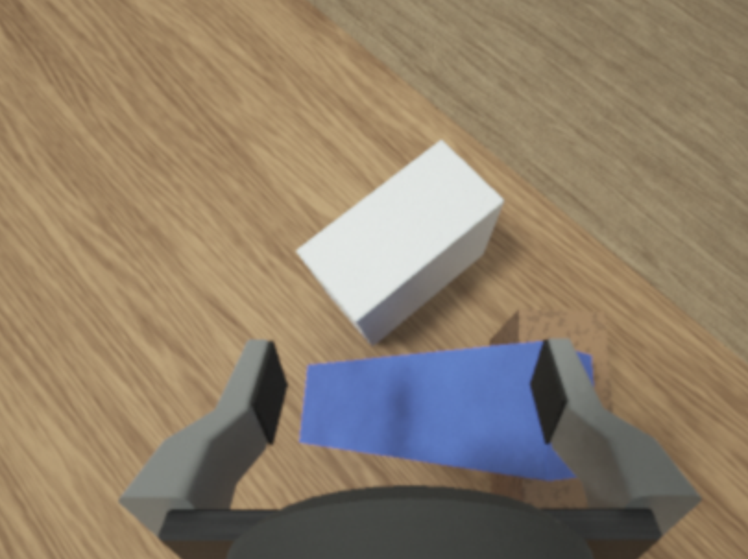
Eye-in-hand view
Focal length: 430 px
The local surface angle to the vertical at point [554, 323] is 90 deg.
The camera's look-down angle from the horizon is 71 deg.
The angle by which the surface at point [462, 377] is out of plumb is 45 deg.
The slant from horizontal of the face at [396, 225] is 0 deg.
